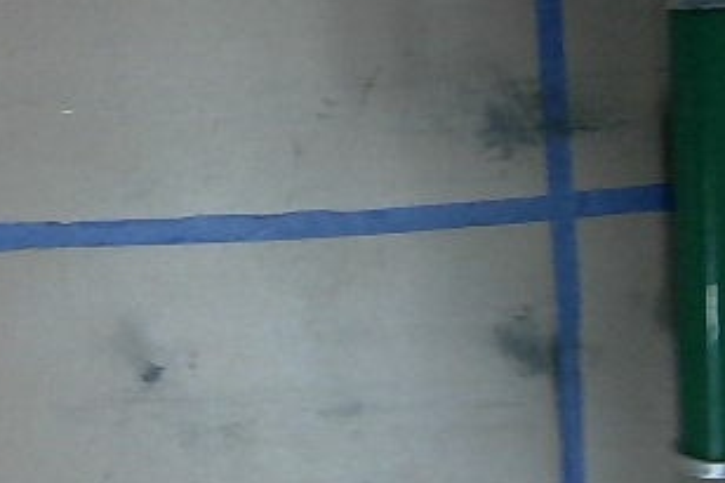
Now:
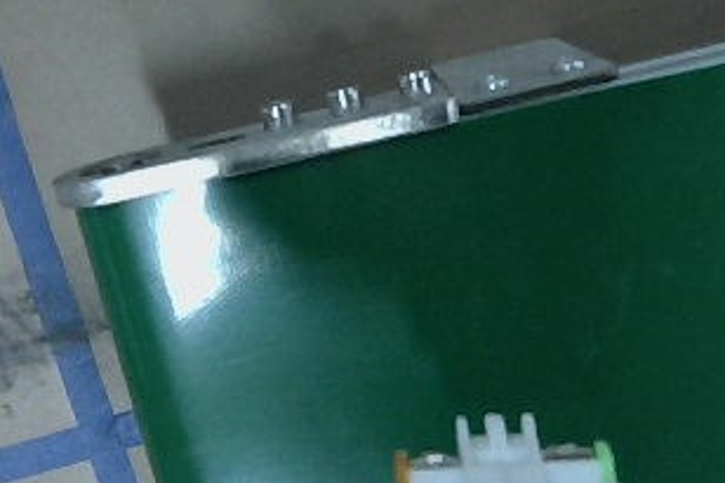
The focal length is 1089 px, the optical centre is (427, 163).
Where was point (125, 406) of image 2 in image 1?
[582, 185]
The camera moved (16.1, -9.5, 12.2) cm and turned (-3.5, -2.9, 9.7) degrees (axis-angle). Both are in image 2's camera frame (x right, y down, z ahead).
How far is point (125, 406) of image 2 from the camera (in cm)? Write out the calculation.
In image 1: (582, 185)
Lens distortion: small
With the camera's turn undone = (582, 185) rotated by (3.5, 2.9, -9.7) degrees = (635, 87)
Disparity in x = 635 - 125 = 510 px
Pixels from centre = 635 - 427 = 208 px
Depth = (focal length * move right - pixels from centre * move ahead) / disparity = (1089 * 16.1 - 208 * 12.2) / 510 = (17532.9 - 2537.6) / 510 = 14995.3 / 510 = 29.4 cm
